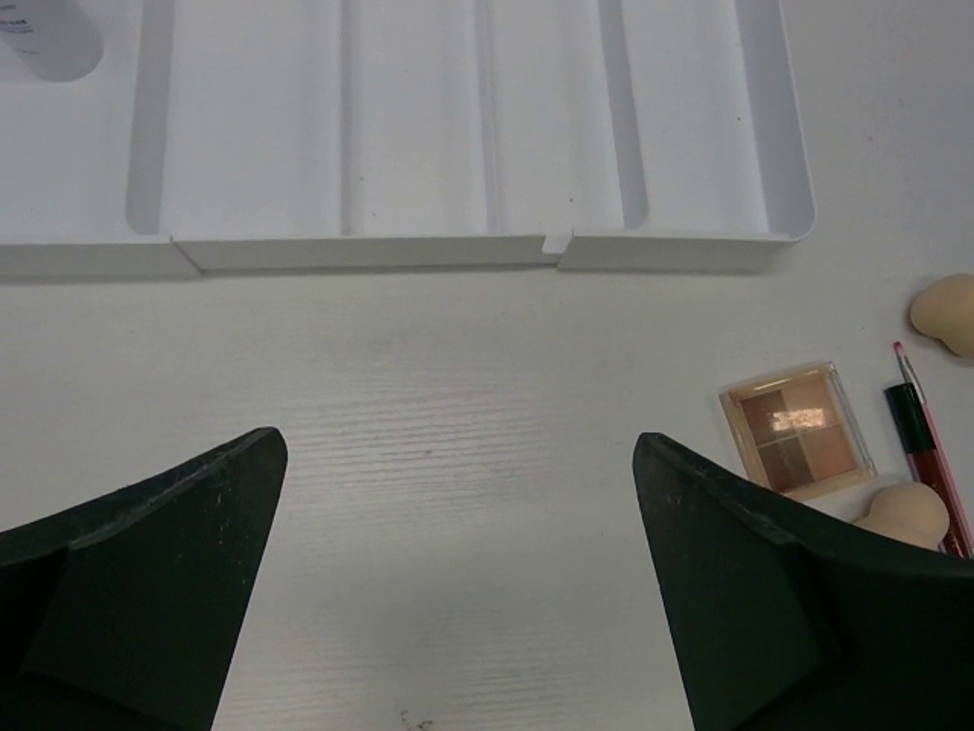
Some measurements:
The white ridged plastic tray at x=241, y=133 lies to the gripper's left.
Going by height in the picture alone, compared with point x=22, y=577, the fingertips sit higher.
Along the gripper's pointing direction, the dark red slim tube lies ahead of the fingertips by 11.9cm.
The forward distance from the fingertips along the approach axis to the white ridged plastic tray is 23.2cm.
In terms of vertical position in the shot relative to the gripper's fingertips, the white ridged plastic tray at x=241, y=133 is further up.
